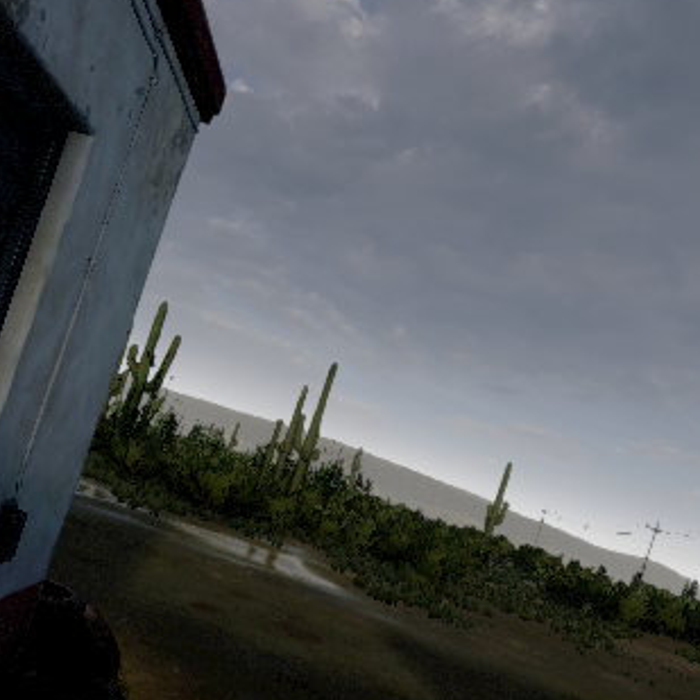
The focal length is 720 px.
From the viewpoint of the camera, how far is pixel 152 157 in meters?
4.16

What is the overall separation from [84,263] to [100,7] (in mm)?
1168

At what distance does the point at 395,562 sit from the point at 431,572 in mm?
4111

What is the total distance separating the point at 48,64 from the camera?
2786mm

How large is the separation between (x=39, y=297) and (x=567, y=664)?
1661 centimetres

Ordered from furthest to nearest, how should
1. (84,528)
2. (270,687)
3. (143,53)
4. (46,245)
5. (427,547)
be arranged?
1. (427,547)
2. (84,528)
3. (270,687)
4. (143,53)
5. (46,245)

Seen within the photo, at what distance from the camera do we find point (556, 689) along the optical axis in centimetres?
1282

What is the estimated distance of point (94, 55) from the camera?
10.3ft

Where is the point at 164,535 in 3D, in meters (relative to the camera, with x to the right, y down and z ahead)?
(-4.15, 4.15, 15.47)

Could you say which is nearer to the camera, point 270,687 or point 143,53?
point 143,53

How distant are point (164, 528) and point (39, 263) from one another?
14641mm

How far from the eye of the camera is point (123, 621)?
7568mm

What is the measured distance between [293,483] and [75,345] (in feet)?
148

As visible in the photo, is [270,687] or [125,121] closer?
[125,121]

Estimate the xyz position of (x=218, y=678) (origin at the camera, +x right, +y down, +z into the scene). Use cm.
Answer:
(-130, 327, 683)

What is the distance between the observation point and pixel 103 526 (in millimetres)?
13717

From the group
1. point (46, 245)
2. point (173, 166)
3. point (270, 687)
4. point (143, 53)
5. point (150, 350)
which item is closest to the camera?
point (46, 245)

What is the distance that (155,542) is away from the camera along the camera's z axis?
14.0m

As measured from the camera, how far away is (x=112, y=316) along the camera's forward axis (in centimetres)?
421

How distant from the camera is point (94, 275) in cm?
378

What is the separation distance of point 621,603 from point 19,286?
31704mm

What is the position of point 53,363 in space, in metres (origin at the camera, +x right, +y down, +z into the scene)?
(-1.52, 0.07, 3.56)
